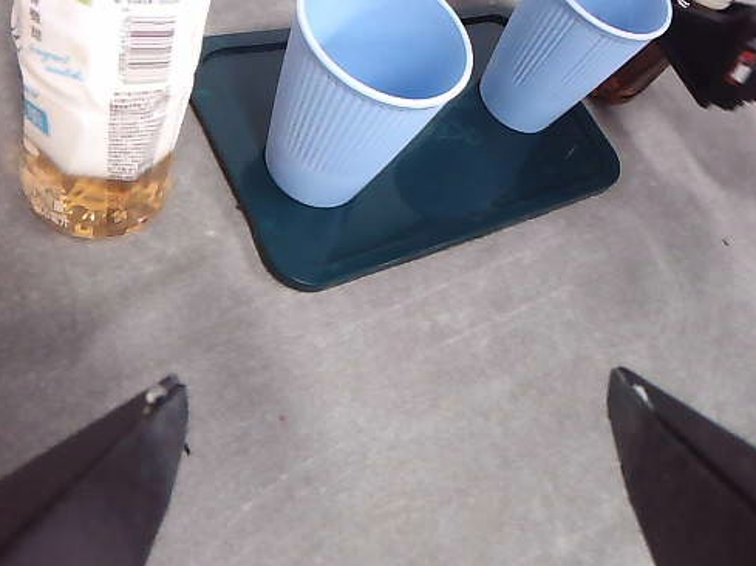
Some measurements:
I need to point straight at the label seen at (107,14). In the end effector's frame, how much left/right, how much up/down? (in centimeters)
It's 8.9 centimeters left and 5.6 centimeters up in the gripper's frame.
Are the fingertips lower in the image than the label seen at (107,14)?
Yes.
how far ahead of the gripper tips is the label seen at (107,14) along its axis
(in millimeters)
About 116 millimeters, forward only.
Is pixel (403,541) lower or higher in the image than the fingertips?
Pixel (403,541) is lower in the image.
